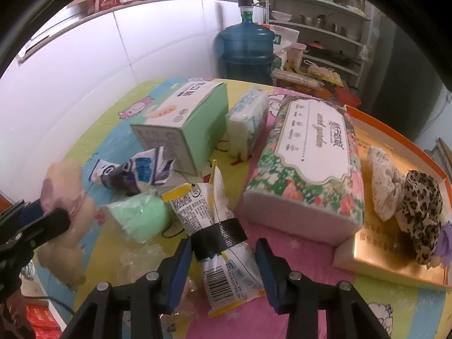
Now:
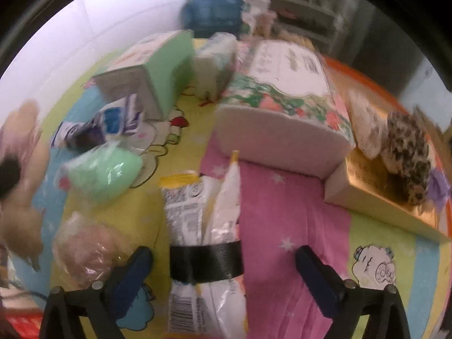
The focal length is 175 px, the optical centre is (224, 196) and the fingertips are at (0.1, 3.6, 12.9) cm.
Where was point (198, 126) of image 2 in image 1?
[228, 186]
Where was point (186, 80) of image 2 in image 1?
[220, 134]
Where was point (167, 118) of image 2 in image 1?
[200, 174]
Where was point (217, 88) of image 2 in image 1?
[248, 149]
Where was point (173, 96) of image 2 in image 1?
[207, 152]
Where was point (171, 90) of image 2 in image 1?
[205, 147]
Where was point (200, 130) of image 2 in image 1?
[230, 191]
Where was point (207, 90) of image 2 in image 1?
[239, 150]
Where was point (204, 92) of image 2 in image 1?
[236, 152]
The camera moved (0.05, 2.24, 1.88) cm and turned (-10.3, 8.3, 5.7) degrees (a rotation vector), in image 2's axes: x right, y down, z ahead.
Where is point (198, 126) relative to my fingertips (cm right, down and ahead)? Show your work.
Same point in image 1: (228, 186)
Lens distortion: too large to triangulate
Depth ≈ 13.7 cm
Right of the camera ≈ -2.2 cm
Down from the camera ≈ -5.9 cm
Offset = (right, down, depth) − fingertips = (-2.2, -5.9, 13.7) − (0.1, 3.6, 12.9) = (-2.3, -9.5, 0.8) cm
Between the fingers? no
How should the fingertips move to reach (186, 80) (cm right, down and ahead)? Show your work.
Same point in image 1: (220, 134)
Lens distortion: too large to triangulate
Depth ≈ 15.2 cm
Right of the camera ≈ -4.0 cm
Down from the camera ≈ -12.3 cm
Offset = (right, down, depth) − fingertips = (-4.0, -12.3, 15.2) − (0.1, 3.6, 12.9) = (-4.1, -15.9, 2.3) cm
Between the fingers? no
